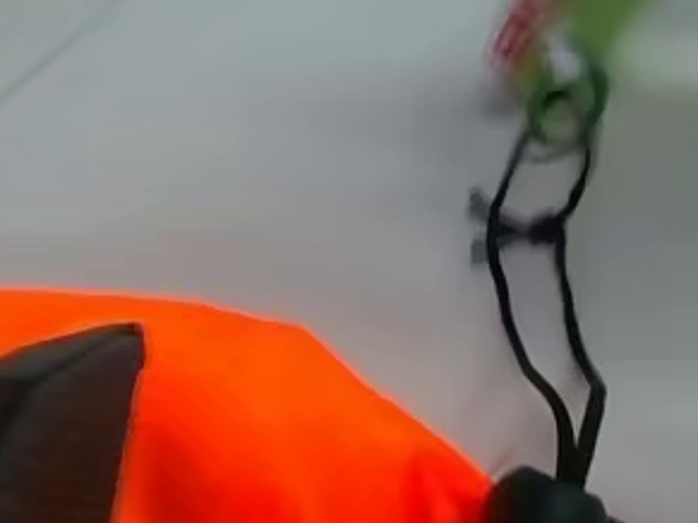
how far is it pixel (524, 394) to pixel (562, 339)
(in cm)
roughly 1.5 centimeters
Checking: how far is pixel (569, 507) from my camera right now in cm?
Pixel (569, 507) sits about 11.0 centimeters away.
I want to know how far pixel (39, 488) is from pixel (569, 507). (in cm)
About 6.2 centimeters.
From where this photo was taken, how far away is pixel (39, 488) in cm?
It's roughly 7.7 centimeters from the lens.
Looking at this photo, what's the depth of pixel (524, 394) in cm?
The camera is 16.9 centimeters from pixel (524, 394).
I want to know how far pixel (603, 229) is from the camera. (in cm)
Somewhere near 19.5 centimeters.
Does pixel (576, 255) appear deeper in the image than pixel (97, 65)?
Nope
